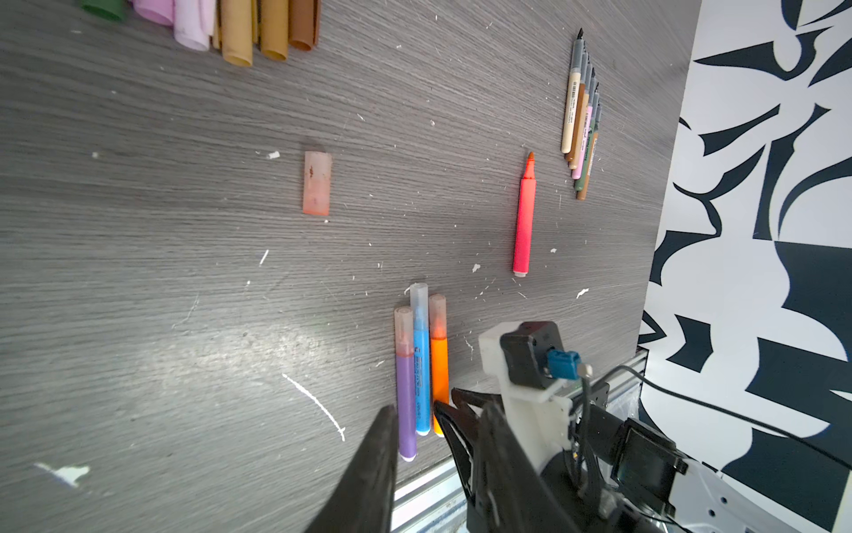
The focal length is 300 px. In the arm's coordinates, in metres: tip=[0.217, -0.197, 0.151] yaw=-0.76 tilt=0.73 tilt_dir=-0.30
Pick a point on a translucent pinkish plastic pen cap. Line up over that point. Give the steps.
Translucent pinkish plastic pen cap: pixel (404, 317)
Going straight down, the gripper lands at: (307, 308)
Gap right in the image ≈ 0.070 m
Gap up in the image ≈ -0.019 m
Image right, in the arm's axes = (cos(yaw), sin(yaw)) = (cos(-0.76), sin(-0.76)) = (0.725, -0.689)
Image up, in the arm's axes = (-sin(yaw), cos(yaw)) = (0.689, 0.725)
Move = gap right × image right + gap up × image up = 0.070 × (0.725, -0.689) + (-0.019) × (0.689, 0.725) = (0.038, -0.062) m
New position = tip + move = (0.217, -0.197) + (0.038, -0.062) = (0.255, -0.259) m
Length of the move = √(0.038² + (-0.062)²) = 0.073 m
Lined up before the move (within 0.02 m)? 0.073 ≥ 0.02, so no
